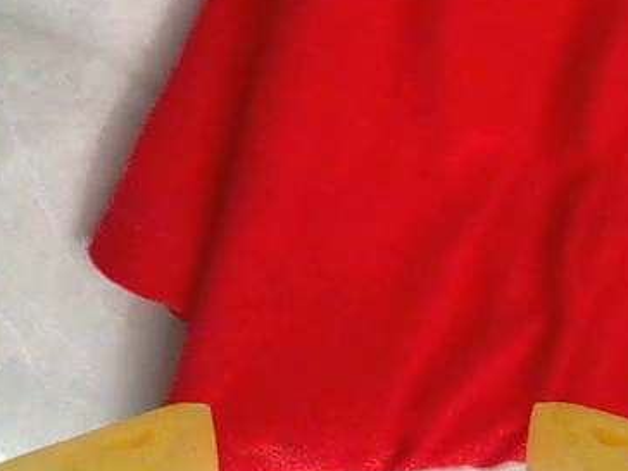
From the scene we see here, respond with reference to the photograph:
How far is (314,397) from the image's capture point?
7.54 inches

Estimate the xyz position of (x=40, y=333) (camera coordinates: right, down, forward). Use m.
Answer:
(-0.061, 0.022, 0.158)

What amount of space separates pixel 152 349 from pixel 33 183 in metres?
0.054

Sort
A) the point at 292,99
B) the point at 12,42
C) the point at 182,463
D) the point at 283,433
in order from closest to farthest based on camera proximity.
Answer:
the point at 182,463 < the point at 12,42 < the point at 292,99 < the point at 283,433

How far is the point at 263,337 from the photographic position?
180 mm

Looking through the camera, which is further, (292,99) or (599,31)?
(599,31)

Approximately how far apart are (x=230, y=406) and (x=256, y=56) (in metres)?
0.089

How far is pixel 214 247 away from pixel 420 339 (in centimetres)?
7.3

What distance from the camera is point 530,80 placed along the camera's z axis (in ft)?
0.652

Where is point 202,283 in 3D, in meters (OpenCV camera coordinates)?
(-0.026, 0.011, 0.167)

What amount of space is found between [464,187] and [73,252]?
0.108 m

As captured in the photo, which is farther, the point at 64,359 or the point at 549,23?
the point at 549,23

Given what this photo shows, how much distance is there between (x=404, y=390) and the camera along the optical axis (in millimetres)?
204

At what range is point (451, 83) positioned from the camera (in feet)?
0.592

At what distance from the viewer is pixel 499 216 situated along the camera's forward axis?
20.5cm

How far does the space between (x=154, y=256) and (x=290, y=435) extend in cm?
6.5

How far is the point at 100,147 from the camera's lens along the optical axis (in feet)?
0.485

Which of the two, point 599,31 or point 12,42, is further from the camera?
point 599,31

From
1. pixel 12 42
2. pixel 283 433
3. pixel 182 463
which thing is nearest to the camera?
pixel 182 463

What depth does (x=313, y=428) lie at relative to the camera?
19.1 centimetres

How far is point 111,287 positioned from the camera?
163 millimetres

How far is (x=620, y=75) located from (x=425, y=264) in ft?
0.307

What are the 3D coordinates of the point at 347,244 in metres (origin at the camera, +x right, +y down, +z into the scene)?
(0.009, 0.002, 0.184)
